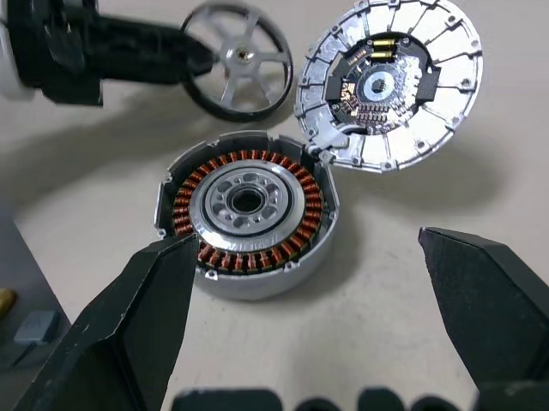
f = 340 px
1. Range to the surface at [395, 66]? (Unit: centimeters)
Maybe 17.0 centimeters.
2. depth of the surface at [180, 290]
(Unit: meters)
Its depth is about 0.084 meters.
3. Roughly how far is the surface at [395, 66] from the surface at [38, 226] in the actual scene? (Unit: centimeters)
~21.8 centimeters
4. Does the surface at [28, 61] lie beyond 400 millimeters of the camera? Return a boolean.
false
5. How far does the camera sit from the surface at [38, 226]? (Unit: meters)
It's roughly 0.196 meters from the lens.
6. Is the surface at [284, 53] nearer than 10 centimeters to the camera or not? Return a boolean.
false
